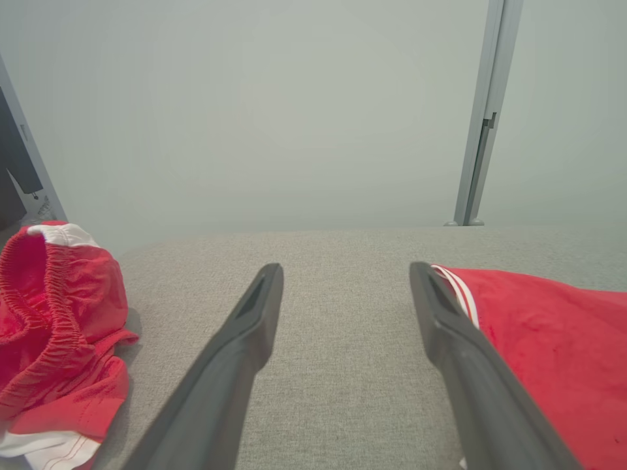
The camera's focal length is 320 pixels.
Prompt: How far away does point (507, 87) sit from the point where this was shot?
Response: 25.6in

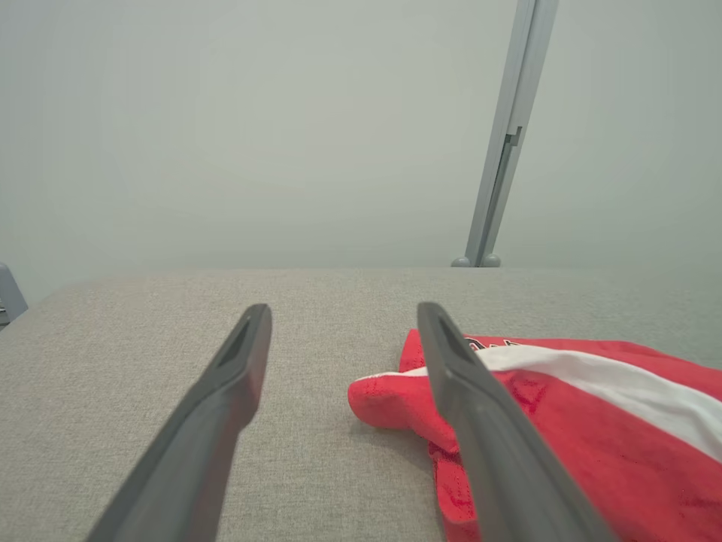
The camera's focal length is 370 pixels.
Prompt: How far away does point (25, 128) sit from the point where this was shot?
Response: 23.4in

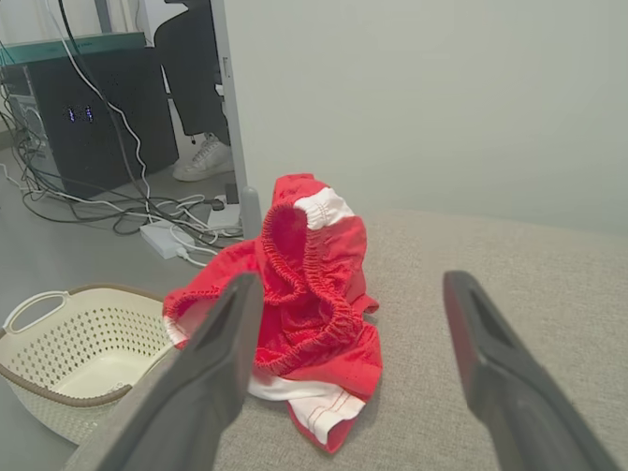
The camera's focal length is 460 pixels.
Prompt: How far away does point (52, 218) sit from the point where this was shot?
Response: 63.6in

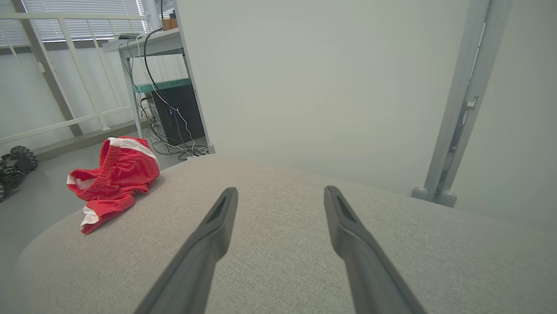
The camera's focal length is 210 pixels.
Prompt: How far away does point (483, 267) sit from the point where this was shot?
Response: 9.5in

